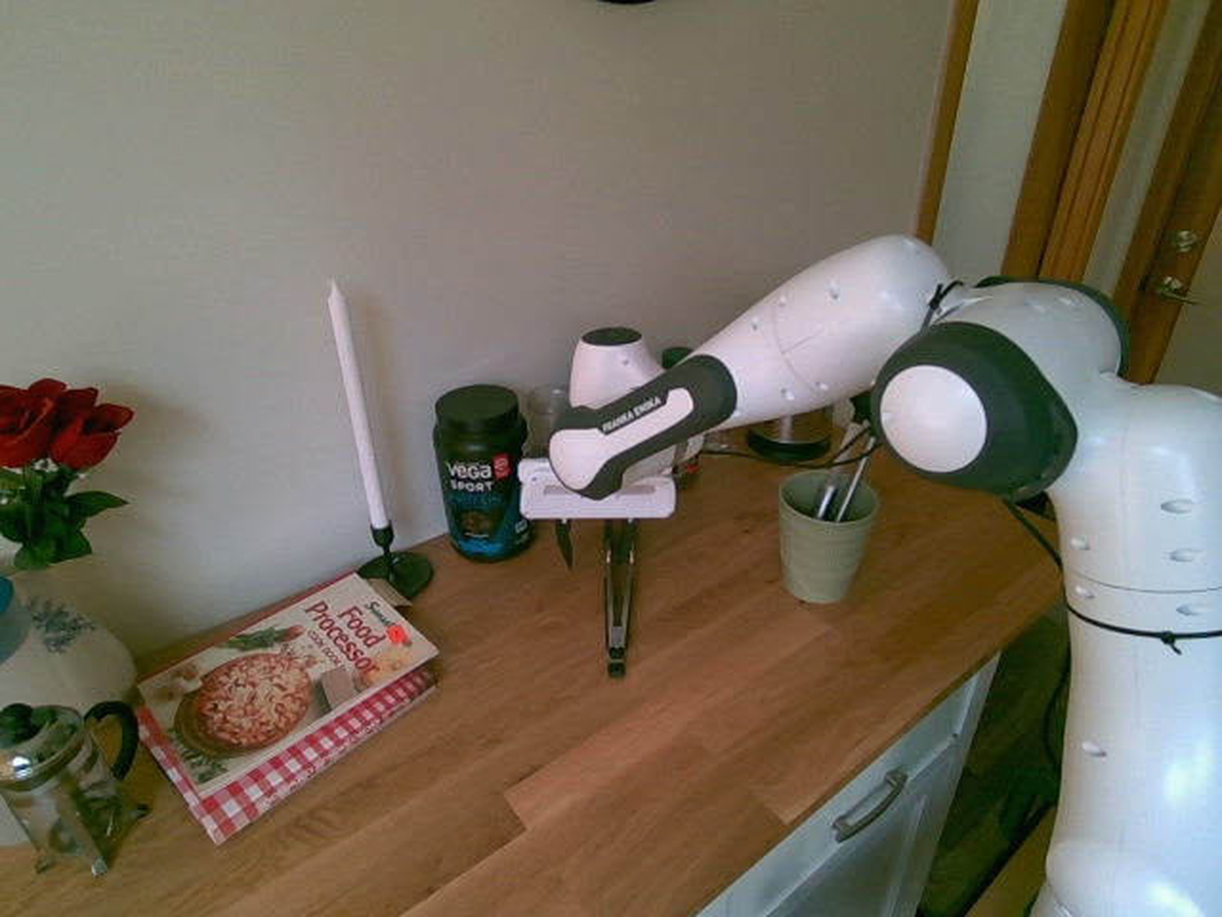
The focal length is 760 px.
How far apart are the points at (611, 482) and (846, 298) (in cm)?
29.9
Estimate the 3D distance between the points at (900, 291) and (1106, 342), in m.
0.131
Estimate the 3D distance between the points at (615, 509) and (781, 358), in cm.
41.9
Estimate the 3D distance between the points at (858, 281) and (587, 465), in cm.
31.8
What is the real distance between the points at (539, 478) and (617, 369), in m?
0.187
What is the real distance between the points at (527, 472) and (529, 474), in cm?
0.7
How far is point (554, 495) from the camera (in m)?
0.956
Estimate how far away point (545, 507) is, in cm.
96.5
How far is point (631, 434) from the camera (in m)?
0.707
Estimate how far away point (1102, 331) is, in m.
0.492
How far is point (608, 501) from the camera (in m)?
0.969
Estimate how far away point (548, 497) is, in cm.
95.7
